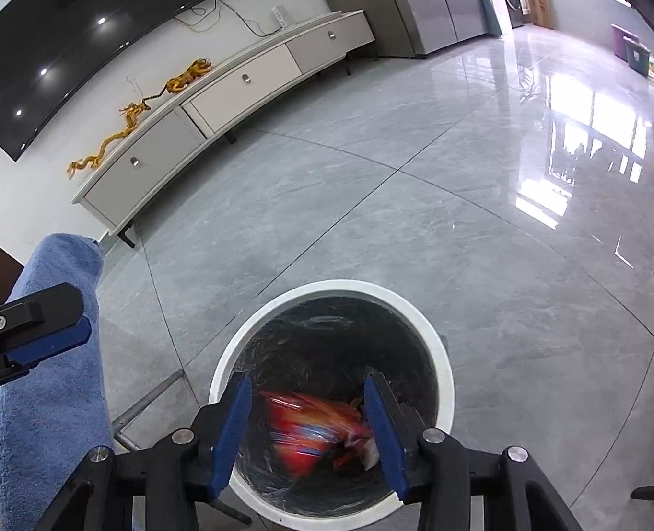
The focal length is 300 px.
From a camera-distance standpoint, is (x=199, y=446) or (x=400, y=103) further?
(x=400, y=103)

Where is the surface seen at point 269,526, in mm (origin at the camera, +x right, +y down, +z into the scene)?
(-96, 459, 363)

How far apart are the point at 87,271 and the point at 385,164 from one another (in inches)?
31.24

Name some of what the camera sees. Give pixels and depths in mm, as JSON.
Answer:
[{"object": "bin", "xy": [441, 355], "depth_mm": 224}]

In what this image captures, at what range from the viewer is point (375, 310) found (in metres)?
0.306

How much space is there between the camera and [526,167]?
0.640 meters

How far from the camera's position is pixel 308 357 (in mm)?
373

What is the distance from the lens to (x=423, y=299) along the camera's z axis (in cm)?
54.1

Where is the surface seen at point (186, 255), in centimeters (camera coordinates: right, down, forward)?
(-48.1, -4.5, 94.0)

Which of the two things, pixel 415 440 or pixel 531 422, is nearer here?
pixel 415 440

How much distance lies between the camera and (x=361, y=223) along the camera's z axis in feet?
2.353

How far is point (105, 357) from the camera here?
0.831m

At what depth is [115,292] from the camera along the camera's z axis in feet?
3.443

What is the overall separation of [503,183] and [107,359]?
137.6 centimetres

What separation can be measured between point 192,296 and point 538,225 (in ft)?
3.051

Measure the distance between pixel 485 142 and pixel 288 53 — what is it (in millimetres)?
1043

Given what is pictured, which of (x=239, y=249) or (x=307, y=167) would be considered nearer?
(x=239, y=249)

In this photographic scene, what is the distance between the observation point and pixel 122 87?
0.998m
